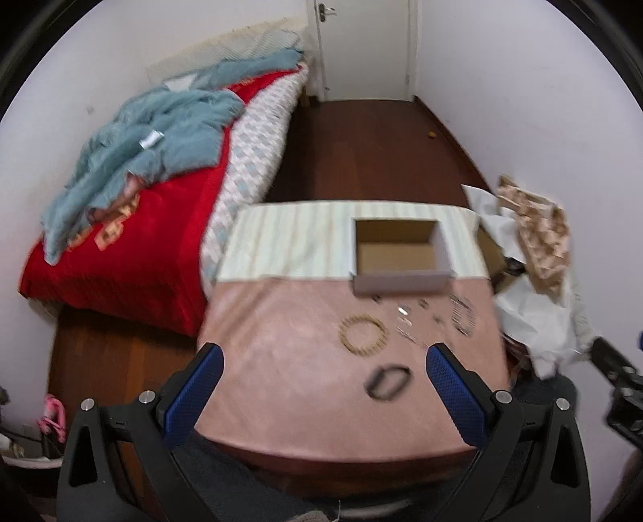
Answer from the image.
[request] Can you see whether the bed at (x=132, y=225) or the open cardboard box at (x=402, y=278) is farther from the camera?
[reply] The bed sits farther back.
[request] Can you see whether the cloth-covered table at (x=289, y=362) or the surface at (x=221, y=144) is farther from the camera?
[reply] The surface at (x=221, y=144) sits farther back.
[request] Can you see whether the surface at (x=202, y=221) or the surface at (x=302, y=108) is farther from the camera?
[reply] The surface at (x=302, y=108) sits farther back.
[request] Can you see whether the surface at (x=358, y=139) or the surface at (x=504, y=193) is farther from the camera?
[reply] The surface at (x=358, y=139) sits farther back.
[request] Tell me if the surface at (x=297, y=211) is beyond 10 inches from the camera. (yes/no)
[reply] yes
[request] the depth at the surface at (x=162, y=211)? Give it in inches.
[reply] Approximately 20.7 inches.
